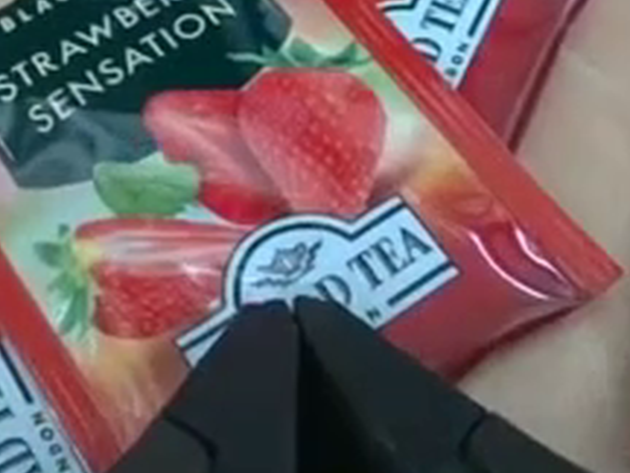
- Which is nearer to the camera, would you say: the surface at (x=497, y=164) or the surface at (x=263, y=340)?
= surface at (x=263, y=340)
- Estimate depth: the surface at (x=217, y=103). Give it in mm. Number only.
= 117
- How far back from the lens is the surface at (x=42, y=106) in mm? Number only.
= 116
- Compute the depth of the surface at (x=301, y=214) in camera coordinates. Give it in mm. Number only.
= 112
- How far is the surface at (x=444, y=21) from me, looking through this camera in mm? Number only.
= 125
